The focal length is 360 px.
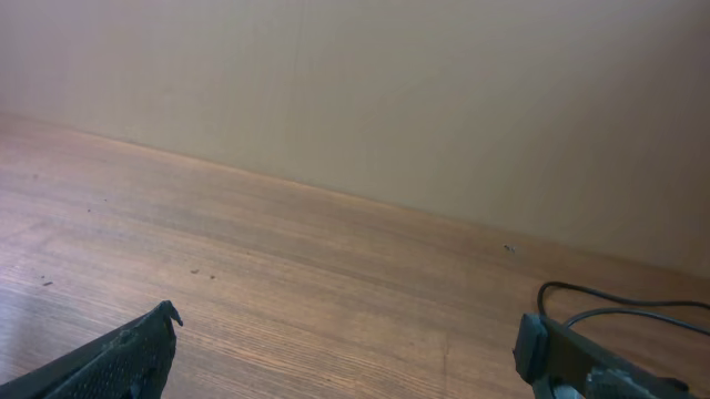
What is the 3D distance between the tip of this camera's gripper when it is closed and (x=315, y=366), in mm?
239

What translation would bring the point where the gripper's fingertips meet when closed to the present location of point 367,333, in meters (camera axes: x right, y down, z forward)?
(0.016, 0.097, 0.257)

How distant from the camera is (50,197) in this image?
0.47 meters

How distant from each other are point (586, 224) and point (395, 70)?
0.40 m

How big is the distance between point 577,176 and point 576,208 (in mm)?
55

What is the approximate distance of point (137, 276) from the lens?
0.37 m

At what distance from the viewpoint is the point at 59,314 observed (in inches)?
12.18

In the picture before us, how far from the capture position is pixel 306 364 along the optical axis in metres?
0.31

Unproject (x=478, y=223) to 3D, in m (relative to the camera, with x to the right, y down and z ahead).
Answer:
(0.220, 0.043, 0.621)

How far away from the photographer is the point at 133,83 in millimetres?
652

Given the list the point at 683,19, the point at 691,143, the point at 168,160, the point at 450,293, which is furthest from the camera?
the point at 168,160

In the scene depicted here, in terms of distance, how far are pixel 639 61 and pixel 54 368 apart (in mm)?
653

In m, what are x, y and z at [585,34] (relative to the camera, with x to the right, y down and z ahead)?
(0.321, -0.224, 0.489)

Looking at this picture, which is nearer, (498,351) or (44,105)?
(498,351)

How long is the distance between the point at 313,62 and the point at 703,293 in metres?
0.68

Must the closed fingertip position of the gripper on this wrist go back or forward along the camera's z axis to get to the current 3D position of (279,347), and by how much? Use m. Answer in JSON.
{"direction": "forward", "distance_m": 0.223}

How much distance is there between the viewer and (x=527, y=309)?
42.4 cm

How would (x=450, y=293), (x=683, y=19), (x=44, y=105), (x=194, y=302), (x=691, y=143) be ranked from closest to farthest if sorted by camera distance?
(x=194, y=302)
(x=450, y=293)
(x=683, y=19)
(x=691, y=143)
(x=44, y=105)

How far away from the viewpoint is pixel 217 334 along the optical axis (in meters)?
0.32

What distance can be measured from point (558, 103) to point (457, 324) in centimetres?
36.5

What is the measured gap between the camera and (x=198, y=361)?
291 mm

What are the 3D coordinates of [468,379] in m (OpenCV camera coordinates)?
(0.105, 0.162, 0.320)

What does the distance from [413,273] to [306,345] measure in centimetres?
18.0

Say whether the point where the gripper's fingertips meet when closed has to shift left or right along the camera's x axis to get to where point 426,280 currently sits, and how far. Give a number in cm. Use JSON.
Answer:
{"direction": "right", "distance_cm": 9.3}

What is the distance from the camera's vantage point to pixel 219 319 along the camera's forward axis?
1.099ft

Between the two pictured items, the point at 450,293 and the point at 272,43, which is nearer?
the point at 450,293

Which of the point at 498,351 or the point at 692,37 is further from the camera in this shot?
the point at 692,37
